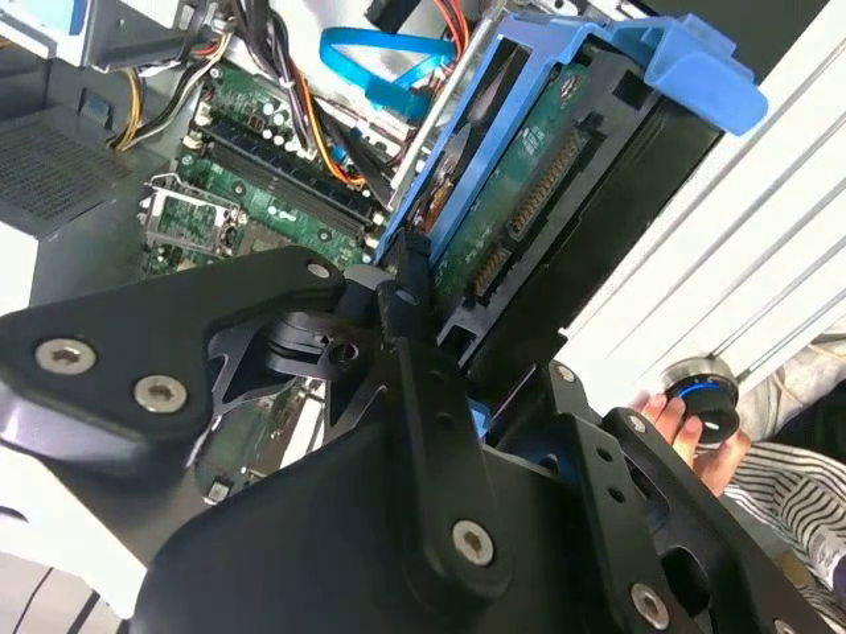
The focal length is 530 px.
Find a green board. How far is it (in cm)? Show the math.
Location: (512, 177)
Opposite edges: (437, 301), (582, 67)
Apparent size = √((582 − 437)² + (301 − 67)²) = 275 px
Real size ≈ 6.3 cm
Depth = focal length × real size / apparent size = 530 × 6.3 / 275 = 12.1 cm
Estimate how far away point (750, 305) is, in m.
0.45
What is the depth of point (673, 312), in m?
0.46
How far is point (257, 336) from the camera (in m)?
0.10
